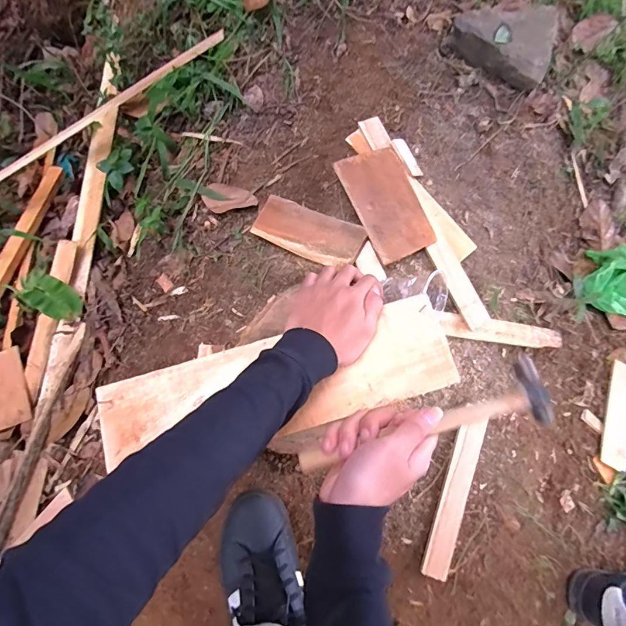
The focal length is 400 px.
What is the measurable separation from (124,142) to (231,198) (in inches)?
12.53

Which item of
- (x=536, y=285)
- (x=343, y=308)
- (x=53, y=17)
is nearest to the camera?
(x=343, y=308)

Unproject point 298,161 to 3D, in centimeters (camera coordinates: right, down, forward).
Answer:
(-2.7, -27.2, 71.0)

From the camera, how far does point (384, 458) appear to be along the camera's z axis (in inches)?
12.34

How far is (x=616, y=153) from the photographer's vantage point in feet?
2.714

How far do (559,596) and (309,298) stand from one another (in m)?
0.658

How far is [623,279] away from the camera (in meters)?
0.793

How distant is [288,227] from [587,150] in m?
0.650

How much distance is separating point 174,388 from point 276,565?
0.858 feet

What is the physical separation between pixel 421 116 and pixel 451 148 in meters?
0.079

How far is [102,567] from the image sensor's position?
22.4cm

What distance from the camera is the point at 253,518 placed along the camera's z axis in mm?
526

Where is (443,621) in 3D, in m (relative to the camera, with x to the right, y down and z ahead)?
(0.195, 0.462, 0.592)

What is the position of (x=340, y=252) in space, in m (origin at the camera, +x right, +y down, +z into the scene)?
(0.045, -0.097, 0.635)

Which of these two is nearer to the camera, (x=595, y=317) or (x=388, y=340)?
(x=388, y=340)

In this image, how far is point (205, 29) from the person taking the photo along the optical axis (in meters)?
0.745

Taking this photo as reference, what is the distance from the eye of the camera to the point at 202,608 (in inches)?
21.59

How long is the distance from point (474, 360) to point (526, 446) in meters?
0.162

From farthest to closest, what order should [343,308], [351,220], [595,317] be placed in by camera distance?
[595,317] → [351,220] → [343,308]

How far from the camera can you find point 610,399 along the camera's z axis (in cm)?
76.1

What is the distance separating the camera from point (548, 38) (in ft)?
2.185

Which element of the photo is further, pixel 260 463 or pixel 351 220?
pixel 351 220

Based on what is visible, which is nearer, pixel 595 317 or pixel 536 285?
pixel 536 285
